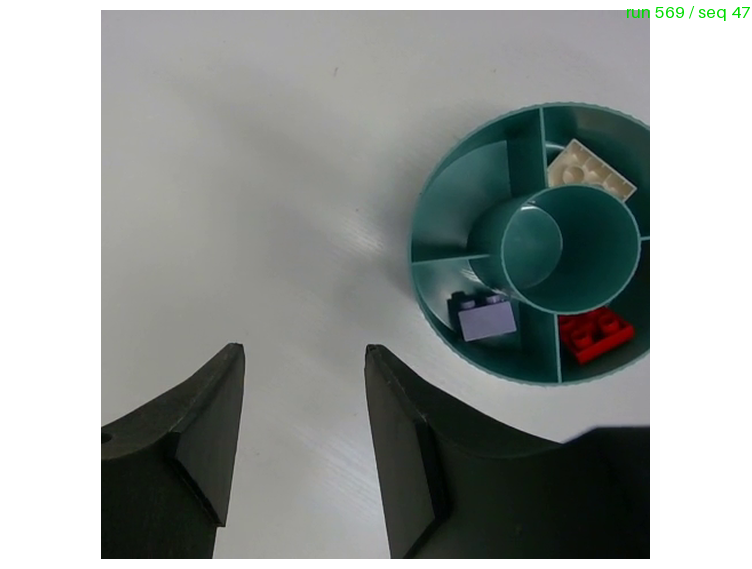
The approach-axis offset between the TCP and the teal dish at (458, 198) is 16.7 cm.
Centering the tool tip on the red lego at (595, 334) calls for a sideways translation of 16.1 cm right.
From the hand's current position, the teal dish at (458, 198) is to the right.
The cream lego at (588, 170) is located 23.0 cm from the end effector's fingertips.
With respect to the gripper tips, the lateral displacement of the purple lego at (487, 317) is 11.1 cm right.
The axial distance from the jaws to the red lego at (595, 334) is 6.1 cm.
